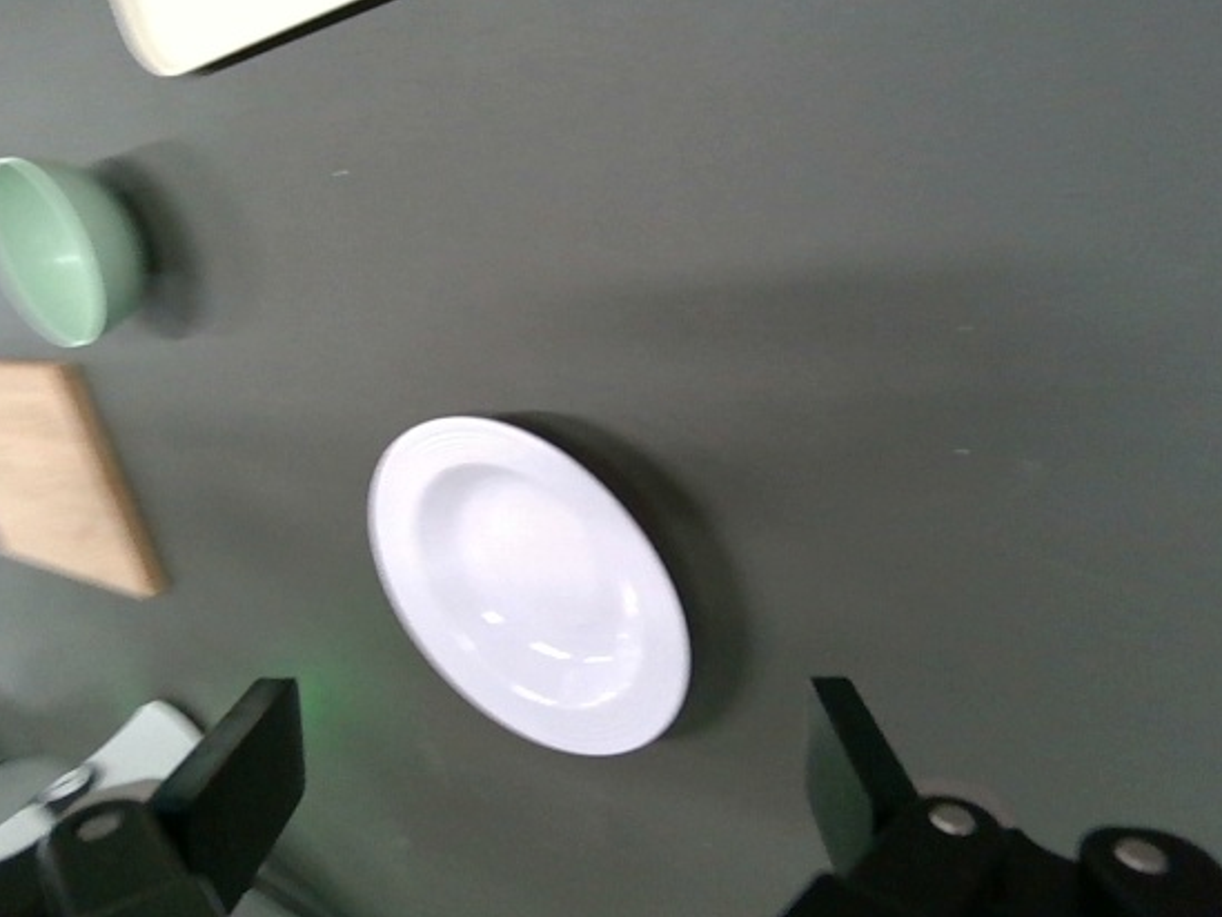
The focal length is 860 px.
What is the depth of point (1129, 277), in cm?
29.4
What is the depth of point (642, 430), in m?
0.436
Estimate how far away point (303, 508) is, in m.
0.639
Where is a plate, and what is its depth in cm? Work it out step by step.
Pixel: (526, 584)
Edges: (389, 447), (669, 727)
Size in the image = sqrt((669 - 389)^2 + (727 - 447)^2) = 396 px
Physical size: about 22.1 cm
Distance from the camera = focal length * physical size / size in the image = 860 * 22.1 / 396 = 48.0 cm
